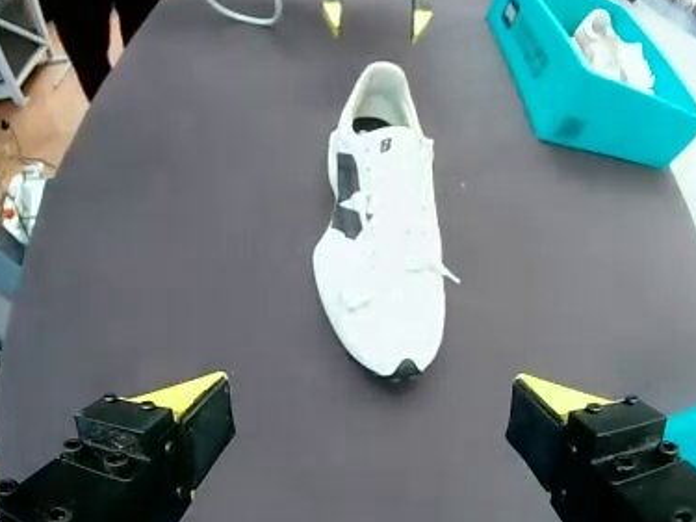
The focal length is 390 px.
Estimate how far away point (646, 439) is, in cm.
6.2
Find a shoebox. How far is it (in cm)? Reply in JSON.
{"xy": [578, 108], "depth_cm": 45.9}
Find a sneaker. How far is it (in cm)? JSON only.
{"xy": [379, 274], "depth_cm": 30.6}
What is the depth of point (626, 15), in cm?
59.5
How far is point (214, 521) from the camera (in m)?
0.244
